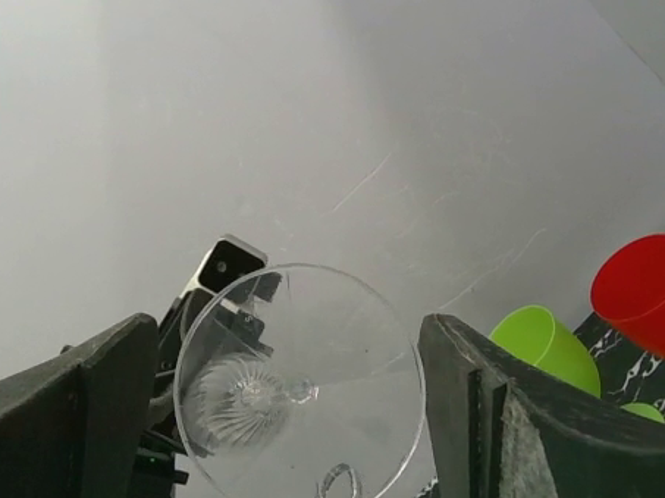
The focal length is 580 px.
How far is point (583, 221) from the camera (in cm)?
71.3
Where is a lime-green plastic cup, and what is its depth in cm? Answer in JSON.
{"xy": [532, 334], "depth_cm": 54.4}
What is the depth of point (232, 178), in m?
0.67
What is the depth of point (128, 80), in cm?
62.7
